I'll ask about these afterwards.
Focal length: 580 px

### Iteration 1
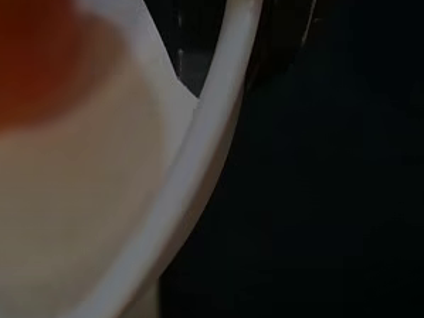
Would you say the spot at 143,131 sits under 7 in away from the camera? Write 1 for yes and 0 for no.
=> 1
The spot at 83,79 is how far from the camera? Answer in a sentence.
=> The camera is 5.7 in from the spot at 83,79.
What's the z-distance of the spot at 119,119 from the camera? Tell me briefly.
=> Around 5.4 in.

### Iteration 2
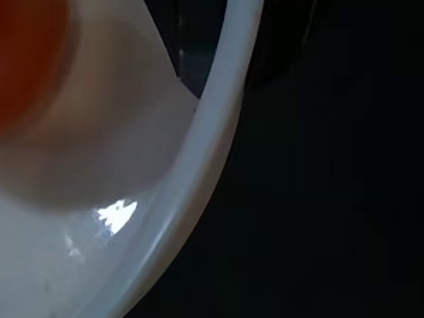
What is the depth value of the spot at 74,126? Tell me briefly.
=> Depth: 5.2 in.
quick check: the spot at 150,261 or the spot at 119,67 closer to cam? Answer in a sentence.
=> The spot at 150,261 sits closer.
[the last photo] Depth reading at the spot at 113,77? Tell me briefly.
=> Looks like 5.2 in.
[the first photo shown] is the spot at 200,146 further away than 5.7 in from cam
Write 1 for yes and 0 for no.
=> 0

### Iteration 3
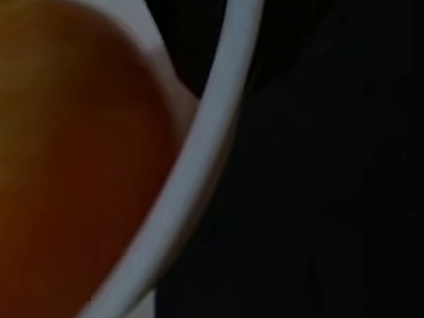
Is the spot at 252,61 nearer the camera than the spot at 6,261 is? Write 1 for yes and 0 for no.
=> 1
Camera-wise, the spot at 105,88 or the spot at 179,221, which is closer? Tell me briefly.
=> Looks like the spot at 179,221.

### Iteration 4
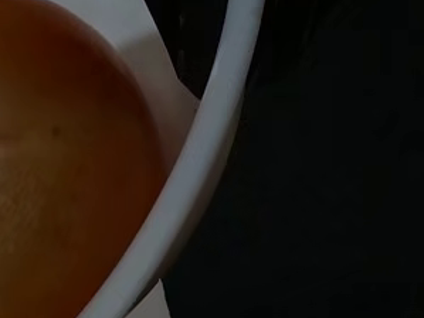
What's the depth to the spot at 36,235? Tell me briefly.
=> Approximately 3.8 in.
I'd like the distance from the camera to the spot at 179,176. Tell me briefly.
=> About 2.9 in.

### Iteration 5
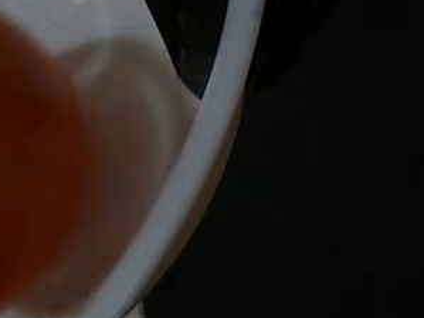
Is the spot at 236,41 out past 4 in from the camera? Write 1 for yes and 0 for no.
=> 0
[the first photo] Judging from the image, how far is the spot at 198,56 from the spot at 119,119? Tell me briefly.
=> Roughly 2.5 in in a straight line.
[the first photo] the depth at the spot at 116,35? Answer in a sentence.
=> It's about 5.7 in away.
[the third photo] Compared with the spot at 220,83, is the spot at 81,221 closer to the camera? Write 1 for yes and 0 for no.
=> 0
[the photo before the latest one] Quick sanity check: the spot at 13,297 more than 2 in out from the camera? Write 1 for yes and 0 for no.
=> 1
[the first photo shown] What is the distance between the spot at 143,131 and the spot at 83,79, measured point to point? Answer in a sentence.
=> I'd say 1.0 in.
